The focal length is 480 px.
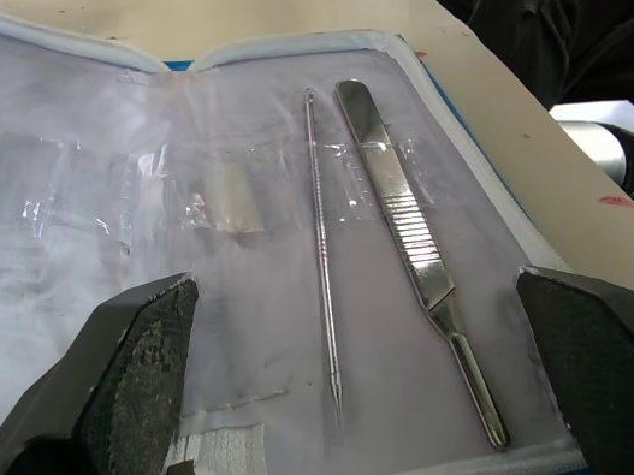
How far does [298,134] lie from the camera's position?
0.471 ft

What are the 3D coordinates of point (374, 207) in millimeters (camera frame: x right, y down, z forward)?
(15, -8, 121)

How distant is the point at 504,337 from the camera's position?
0.314 feet

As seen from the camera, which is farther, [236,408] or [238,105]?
[238,105]

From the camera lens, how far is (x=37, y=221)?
0.371ft

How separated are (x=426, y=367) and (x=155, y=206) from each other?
7.6 cm

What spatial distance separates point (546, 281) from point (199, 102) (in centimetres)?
11.8

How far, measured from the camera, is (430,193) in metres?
0.124

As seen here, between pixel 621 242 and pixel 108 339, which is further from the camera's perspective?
pixel 621 242

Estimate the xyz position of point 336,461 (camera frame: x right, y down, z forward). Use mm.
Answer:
(3, 37, 79)

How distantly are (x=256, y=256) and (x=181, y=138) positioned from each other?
0.053 metres

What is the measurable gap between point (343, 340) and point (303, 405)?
0.015 meters

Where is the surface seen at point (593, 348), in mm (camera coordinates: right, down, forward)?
(43, 17, 73)

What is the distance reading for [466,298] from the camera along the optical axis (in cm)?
10.1

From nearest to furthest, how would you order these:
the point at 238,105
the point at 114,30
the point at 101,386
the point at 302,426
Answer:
the point at 101,386 → the point at 302,426 → the point at 238,105 → the point at 114,30

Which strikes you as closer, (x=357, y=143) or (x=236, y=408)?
(x=236, y=408)

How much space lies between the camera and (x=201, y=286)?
0.343 ft

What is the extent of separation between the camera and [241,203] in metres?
0.122

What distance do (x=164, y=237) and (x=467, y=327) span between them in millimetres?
72

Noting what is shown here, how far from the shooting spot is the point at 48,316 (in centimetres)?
9.7

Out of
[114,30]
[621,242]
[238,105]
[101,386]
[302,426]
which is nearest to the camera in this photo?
[101,386]

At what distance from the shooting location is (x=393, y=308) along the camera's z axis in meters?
0.099

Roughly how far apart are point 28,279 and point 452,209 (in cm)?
10.0
